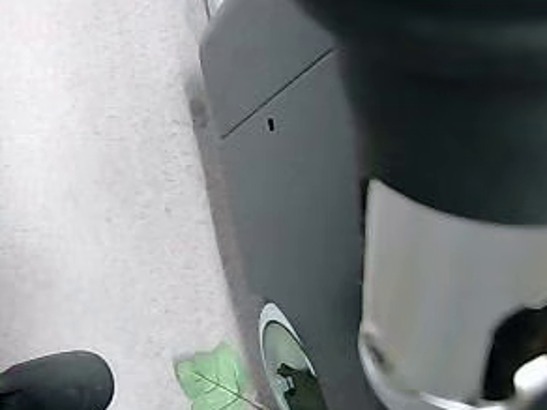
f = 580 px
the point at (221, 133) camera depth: 56.4 cm
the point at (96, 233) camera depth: 60.5 cm
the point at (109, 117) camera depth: 63.3 cm
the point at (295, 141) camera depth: 43.4 cm
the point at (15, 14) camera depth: 62.0 cm
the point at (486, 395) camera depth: 10.2 cm
